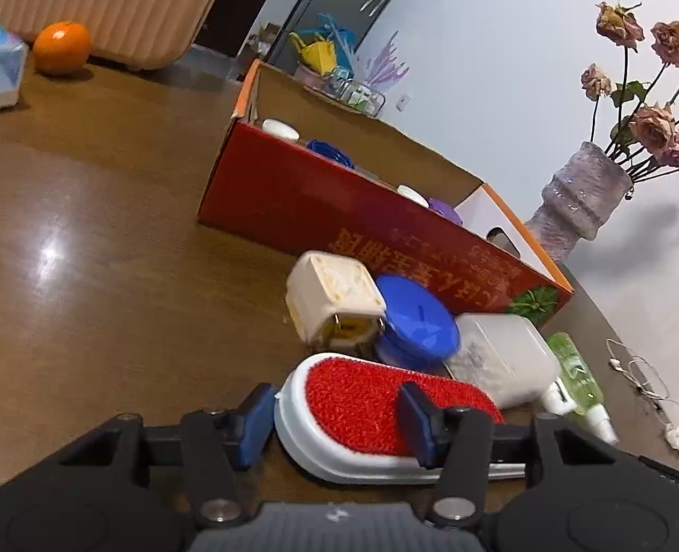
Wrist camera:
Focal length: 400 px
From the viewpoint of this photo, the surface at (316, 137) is 44cm away.
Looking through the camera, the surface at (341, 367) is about 16cm away.
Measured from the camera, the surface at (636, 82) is 43cm away.
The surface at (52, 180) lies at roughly 19cm from the camera.
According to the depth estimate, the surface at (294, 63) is 266cm from the camera.
